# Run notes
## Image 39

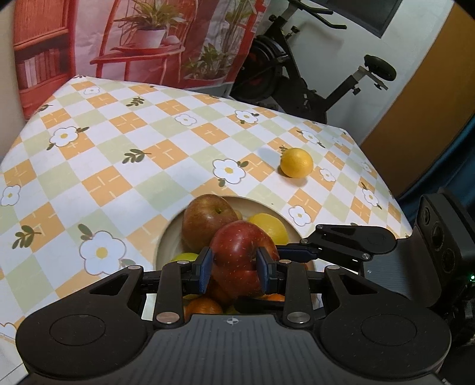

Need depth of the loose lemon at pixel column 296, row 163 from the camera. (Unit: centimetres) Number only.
36.4

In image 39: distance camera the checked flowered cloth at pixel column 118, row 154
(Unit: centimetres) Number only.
30.1

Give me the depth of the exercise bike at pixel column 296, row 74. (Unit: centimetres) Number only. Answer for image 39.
113.3

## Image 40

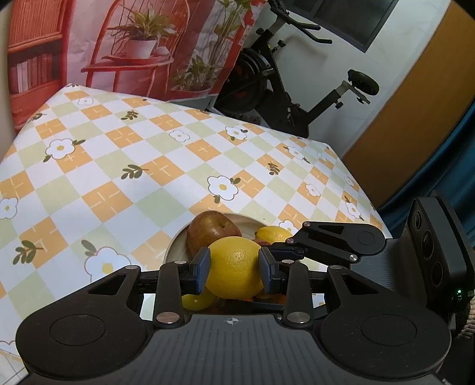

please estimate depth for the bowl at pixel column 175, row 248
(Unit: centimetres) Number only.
24.3

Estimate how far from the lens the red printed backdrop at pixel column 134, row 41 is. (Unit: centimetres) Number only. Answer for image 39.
60.5

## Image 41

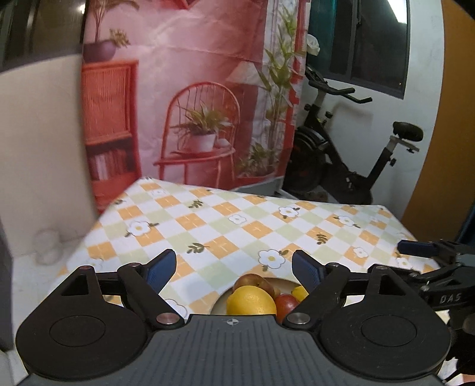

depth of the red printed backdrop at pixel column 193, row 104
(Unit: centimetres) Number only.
86.9

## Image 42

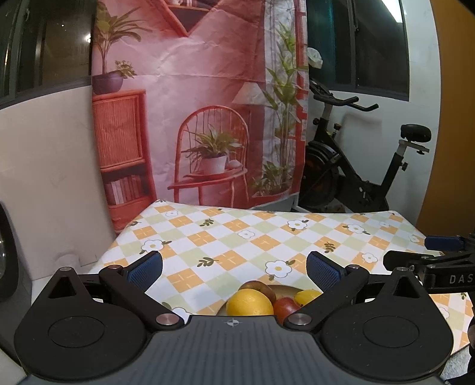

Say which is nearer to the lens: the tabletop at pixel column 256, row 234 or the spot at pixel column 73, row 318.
spot at pixel column 73, row 318

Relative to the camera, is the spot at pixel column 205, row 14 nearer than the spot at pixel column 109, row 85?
no

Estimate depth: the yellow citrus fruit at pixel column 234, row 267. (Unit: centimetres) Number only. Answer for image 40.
15.0

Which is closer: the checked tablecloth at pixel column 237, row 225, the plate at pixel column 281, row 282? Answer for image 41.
plate

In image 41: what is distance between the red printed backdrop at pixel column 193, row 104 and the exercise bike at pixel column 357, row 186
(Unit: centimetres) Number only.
104.5

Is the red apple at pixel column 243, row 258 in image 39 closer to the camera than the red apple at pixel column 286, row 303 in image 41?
yes

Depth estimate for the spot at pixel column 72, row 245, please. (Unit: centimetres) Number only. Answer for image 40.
20.7

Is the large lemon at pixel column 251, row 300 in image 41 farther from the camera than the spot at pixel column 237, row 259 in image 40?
yes

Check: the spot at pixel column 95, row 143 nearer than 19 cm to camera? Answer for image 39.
no

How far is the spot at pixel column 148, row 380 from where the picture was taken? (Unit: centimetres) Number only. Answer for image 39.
3.5

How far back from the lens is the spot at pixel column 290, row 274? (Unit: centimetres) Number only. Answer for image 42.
42.1

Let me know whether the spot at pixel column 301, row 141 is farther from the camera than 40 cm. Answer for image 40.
yes

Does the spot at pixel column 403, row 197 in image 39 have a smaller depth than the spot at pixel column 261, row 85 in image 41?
yes

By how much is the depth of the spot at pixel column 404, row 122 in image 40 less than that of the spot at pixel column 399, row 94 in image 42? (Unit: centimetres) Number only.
46.2

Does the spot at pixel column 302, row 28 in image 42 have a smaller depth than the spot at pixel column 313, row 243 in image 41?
no

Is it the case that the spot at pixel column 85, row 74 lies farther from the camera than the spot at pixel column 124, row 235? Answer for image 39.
yes

